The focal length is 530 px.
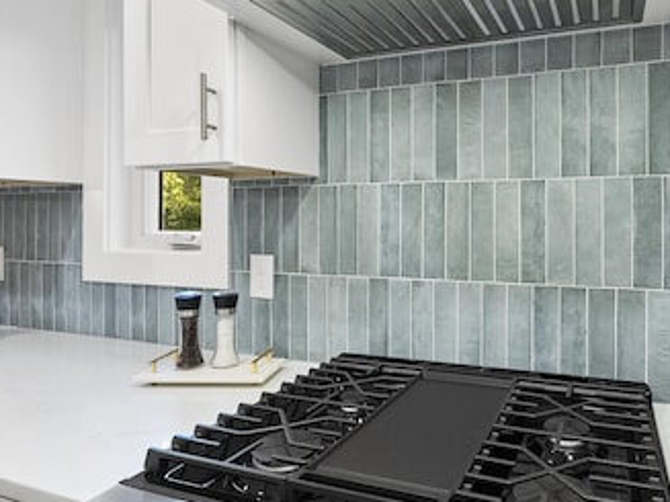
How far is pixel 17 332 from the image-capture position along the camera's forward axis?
6.95 ft

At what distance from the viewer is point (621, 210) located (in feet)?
3.46

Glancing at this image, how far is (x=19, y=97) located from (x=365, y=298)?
1.20 metres

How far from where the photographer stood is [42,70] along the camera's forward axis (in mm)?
1823

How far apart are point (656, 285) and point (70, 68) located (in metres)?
1.85

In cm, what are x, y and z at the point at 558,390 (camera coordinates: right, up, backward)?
(45, -28, -102)

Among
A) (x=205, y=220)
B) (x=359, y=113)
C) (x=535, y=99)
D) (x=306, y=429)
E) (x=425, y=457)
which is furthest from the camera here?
(x=205, y=220)

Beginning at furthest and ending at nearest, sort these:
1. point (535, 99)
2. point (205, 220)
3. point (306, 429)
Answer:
point (205, 220) > point (535, 99) > point (306, 429)

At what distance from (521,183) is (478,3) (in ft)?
1.34

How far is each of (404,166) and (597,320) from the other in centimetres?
59

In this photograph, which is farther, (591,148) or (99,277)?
(99,277)

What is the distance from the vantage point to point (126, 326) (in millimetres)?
1903

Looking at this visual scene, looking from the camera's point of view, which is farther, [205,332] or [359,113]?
[205,332]

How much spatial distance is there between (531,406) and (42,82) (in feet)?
5.59

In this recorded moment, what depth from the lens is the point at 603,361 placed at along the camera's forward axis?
110cm

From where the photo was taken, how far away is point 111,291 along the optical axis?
1927mm

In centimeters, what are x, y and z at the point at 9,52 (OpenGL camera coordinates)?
(-91, 58, -175)

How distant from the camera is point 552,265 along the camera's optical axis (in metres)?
1.15

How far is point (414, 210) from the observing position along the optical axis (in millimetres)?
1326

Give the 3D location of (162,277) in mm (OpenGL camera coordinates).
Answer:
(-489, -74, -1762)

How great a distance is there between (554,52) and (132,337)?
1532 mm

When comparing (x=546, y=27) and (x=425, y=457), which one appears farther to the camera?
(x=546, y=27)

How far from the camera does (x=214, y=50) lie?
1.20m
